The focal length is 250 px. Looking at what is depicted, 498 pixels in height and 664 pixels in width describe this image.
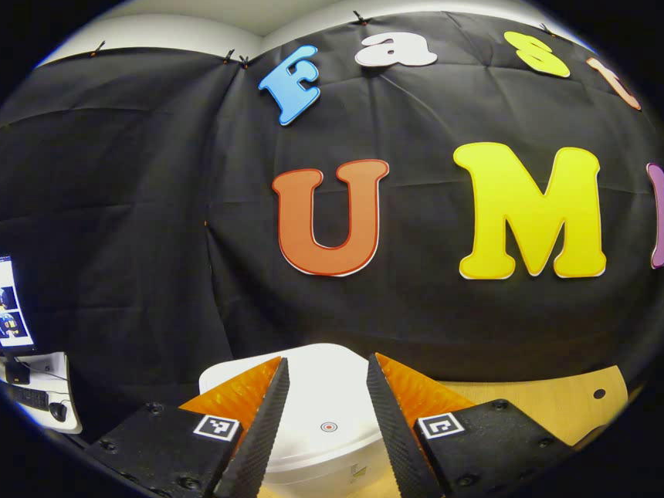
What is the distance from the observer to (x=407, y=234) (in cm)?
48.4

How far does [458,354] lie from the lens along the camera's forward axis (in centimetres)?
45.4

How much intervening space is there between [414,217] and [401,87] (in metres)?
0.366

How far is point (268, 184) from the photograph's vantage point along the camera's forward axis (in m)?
0.631

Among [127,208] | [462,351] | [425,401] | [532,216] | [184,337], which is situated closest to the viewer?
[425,401]

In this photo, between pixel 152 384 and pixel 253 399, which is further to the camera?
pixel 152 384

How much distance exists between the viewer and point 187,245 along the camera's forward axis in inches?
26.03

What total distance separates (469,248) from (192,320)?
0.786 metres

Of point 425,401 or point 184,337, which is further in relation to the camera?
point 184,337

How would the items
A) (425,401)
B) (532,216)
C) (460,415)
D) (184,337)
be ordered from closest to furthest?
(460,415) → (425,401) → (532,216) → (184,337)

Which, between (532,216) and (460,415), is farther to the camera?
(532,216)

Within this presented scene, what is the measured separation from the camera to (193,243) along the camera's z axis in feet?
2.209

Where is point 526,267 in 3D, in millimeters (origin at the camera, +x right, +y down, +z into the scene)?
(374, 36, 368)

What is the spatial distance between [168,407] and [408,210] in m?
0.500

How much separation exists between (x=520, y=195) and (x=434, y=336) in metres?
0.376

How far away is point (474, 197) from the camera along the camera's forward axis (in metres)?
0.412

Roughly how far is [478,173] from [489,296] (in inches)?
10.88

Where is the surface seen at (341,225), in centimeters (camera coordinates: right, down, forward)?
(2.1, -5.9, 54.6)

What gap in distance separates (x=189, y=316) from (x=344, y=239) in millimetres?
553

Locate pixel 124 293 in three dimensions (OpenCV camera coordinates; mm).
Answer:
(-620, 141, 535)

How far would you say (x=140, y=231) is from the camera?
56.5 cm

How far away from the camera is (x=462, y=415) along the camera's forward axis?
0.060m

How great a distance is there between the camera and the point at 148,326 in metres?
0.576
